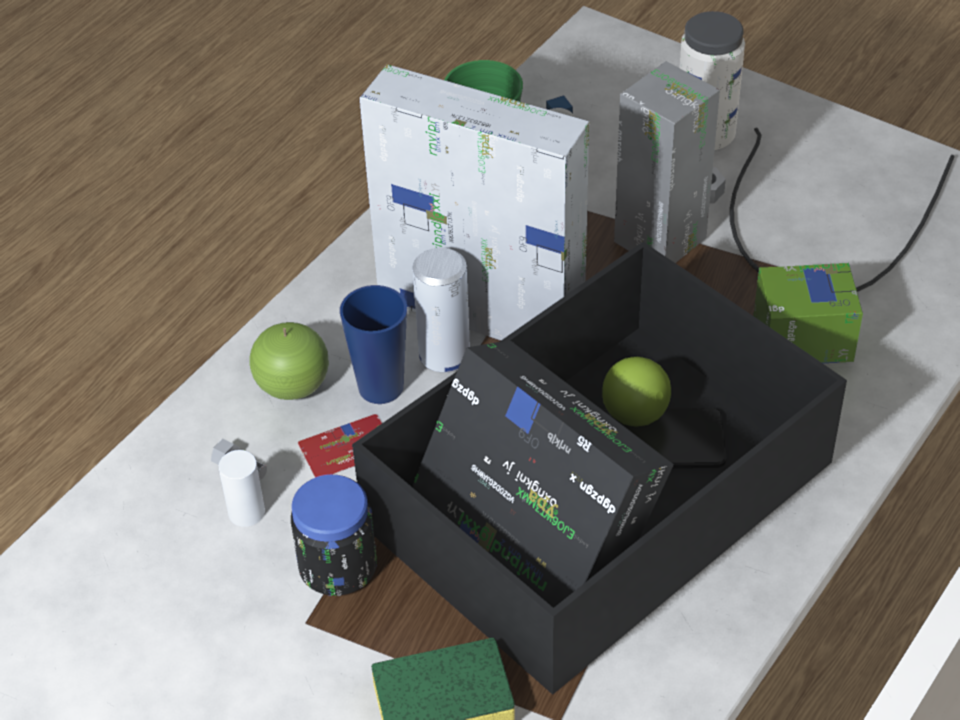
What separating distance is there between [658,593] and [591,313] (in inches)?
12.19

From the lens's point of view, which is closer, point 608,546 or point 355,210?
point 608,546

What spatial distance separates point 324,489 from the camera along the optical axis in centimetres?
162.7

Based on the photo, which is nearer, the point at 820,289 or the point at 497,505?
the point at 497,505

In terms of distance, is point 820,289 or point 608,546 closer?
point 608,546

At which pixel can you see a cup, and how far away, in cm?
[376,340], 174.7 cm

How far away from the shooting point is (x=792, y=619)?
5.379ft

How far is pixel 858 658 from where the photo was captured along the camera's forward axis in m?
2.40

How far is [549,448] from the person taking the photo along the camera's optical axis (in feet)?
5.18

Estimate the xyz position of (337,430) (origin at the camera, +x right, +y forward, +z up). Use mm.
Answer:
(-142, 1805, -70)

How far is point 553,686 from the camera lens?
1580 mm

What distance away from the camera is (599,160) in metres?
2.07

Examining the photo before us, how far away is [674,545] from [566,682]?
15.4cm

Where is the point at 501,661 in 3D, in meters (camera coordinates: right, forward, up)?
(0.019, 1.578, -0.263)

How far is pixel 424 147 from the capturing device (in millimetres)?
1731

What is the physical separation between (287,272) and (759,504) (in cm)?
138.6

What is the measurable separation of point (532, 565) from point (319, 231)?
1.46m

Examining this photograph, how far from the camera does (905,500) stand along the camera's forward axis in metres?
2.57
